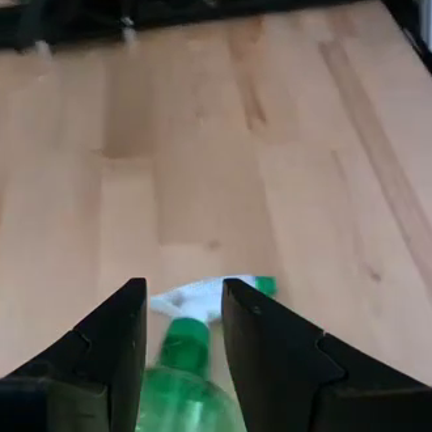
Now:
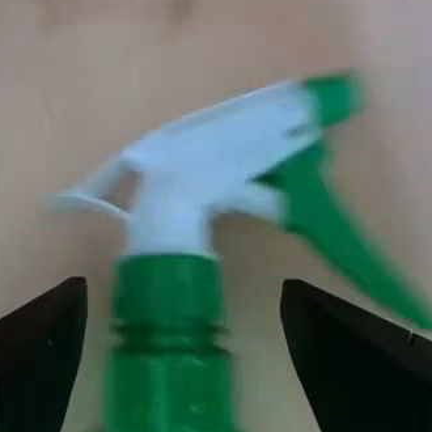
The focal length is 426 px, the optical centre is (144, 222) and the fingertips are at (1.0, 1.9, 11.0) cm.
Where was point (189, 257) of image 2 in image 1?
[196, 322]
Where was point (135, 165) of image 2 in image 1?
[182, 293]
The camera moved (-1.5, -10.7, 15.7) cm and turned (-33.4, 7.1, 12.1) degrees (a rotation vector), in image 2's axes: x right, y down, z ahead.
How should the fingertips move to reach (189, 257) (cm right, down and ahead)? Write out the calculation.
In image 1: (196, 322)
Lens distortion: small
Without the rotation = (196, 322) rotated by (33.4, -7.1, -12.1) degrees = (136, 59)
Parallax in y = 59 − 257 = -198 px
Pixels from centre = 59 − 222 = -163 px
Depth = (focal length × move down − pixels from centre × move ahead) / parallax = (426 × (-10.7) − (-163) × 15.7) / (-198) = (-4558.2 − (-2559.1)) / (-198) = -1999.1 / (-198) = 10.1 cm
Right of the camera = (x − centre x) × depth / focal length = (189 − 144) × 10.1 / 426 = 1.1 cm
Down from the camera = (y − centre y) × depth / focal length = (257 − 222) × 10.1 / 426 = 0.8 cm
Offset = (right, down, depth) − fingertips = (1.1, 0.8, 10.1) − (1.0, 1.9, 11.0) = (0.1, -1.1, -0.9) cm
Between the fingers? maybe
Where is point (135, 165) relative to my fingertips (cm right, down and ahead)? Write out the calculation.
In image 1: (182, 293)
Lens distortion: small
Without the rotation = (182, 293) rotated by (33.4, -7.1, -12.1) degrees = (116, 30)
Parallax in y = 30 − 165 = -135 px
Pixels from centre = 30 − 222 = -192 px
Depth = (focal length × move down − pixels from centre × move ahead) / parallax = (426 × (-10.7) − (-192) × 15.7) / (-135) = (-4558.2 − (-3014.4)) / (-135) = -1543.8 / (-135) = 11.4 cm
Right of the camera = (x − centre x) × depth / focal length = (135 − 144) × 11.4 / 426 = -0.2 cm
Down from the camera = (y − centre y) × depth / focal length = (165 − 222) × 11.4 / 426 = -1.5 cm
Offset = (right, down, depth) − fingertips = (-0.2, -1.5, 11.4) − (1.0, 1.9, 11.0) = (-1.2, -3.4, 0.4) cm
Between the fingers? no
